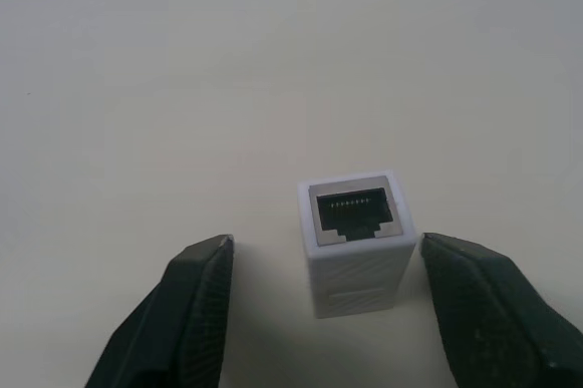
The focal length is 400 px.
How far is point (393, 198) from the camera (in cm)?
8.4
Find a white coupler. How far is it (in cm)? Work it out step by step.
Location: (357, 255)
Edges: (305, 251), (417, 234)
Span in pixels = sqrt((417 - 305)^2 + (251 - 234)^2) = 113 px
Physical span ≈ 2.2 cm
Depth = focal length * physical span / span in pixels = 400 * 2.2 / 113 = 7.8 cm
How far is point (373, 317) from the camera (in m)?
0.097
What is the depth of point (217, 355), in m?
0.078
